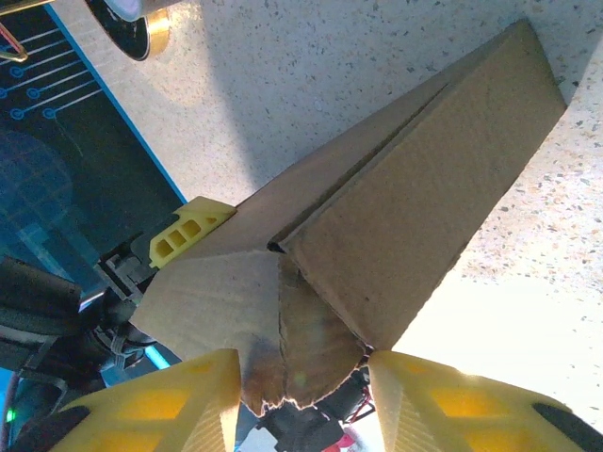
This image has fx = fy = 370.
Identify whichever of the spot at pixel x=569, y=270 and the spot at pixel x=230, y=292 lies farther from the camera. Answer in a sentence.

Seen from the camera, of the spot at pixel x=569, y=270 and the spot at pixel x=230, y=292 the further one is the spot at pixel x=569, y=270.

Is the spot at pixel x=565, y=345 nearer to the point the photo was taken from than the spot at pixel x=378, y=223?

No.

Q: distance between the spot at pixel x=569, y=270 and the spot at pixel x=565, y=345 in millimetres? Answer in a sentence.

The spot at pixel x=565, y=345 lies at a distance from the spot at pixel x=569, y=270 of about 63 mm.

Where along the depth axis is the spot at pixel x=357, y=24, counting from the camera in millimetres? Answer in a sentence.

The distance between the lens and the spot at pixel x=357, y=24 is 197 mm.

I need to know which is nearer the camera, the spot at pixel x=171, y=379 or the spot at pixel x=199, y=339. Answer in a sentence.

Of the spot at pixel x=171, y=379 and the spot at pixel x=199, y=339, the shallower in depth is the spot at pixel x=171, y=379.

